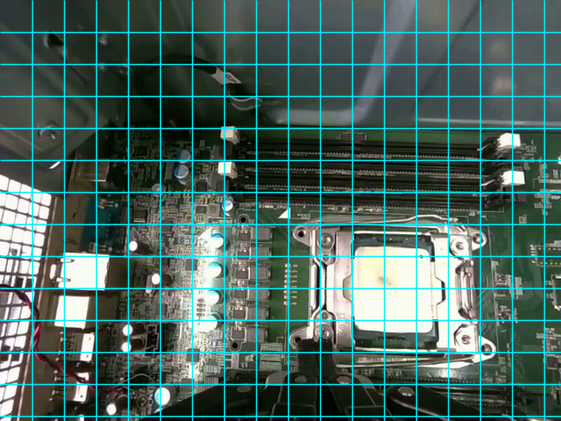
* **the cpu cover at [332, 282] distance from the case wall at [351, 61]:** 10.5 cm
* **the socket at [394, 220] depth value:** 18.5 cm
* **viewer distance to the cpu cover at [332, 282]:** 17.8 cm
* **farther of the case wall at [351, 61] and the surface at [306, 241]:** the surface at [306, 241]
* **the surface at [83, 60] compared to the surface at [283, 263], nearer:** the surface at [83, 60]
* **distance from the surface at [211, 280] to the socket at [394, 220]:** 10.3 cm
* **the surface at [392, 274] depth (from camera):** 17.6 cm
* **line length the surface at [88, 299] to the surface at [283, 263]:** 9.6 cm
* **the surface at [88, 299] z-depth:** 15.9 cm
